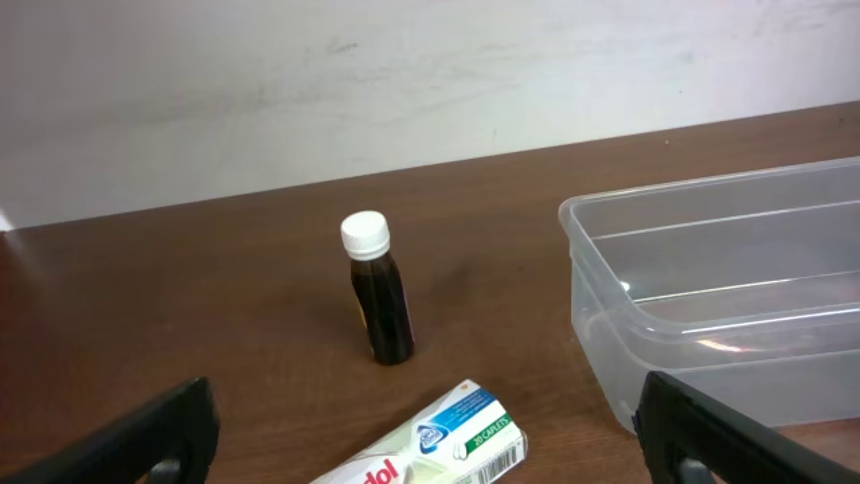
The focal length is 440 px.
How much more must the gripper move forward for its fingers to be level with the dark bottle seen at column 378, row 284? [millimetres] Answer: Something like 176 millimetres.
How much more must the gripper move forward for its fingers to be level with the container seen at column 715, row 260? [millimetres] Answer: Something like 217 millimetres.
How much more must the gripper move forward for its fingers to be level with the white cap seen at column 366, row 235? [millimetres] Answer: Something like 176 millimetres.
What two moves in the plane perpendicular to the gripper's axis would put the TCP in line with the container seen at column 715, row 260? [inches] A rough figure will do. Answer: The in-plane displacement from the gripper axis to the container seen at column 715, row 260 amounts to 8 inches right and 3 inches down.
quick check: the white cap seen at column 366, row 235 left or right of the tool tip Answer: Looks like left.
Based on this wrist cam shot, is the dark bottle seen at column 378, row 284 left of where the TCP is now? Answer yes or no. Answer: Yes
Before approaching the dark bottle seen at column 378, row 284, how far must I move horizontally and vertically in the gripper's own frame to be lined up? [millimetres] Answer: It's 35 millimetres left and 79 millimetres down in the gripper's frame.
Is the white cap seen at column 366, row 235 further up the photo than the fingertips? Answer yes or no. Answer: Yes.
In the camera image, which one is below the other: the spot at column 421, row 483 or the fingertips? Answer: In the camera image, the spot at column 421, row 483 is below the fingertips.
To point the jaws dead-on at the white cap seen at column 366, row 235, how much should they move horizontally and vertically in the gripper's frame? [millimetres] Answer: In the gripper frame, pointing the fingers straight at the white cap seen at column 366, row 235 calls for a shift of 40 millimetres left and 44 millimetres down.
